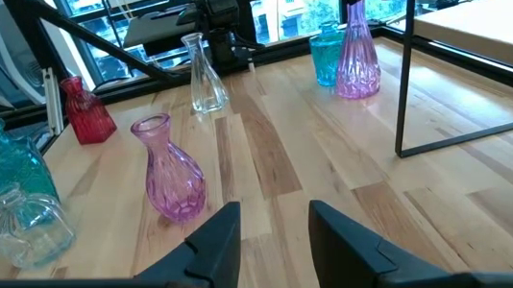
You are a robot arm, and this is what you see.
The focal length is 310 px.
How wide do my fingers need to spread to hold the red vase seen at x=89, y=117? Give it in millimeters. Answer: 61 mm
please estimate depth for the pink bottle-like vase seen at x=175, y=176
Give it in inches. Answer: 12.0 in
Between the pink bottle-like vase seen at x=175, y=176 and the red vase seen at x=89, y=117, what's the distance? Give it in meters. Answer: 0.323 m
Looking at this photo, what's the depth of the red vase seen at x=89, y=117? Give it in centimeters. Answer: 53.9 cm
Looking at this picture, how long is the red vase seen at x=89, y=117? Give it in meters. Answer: 0.117 m
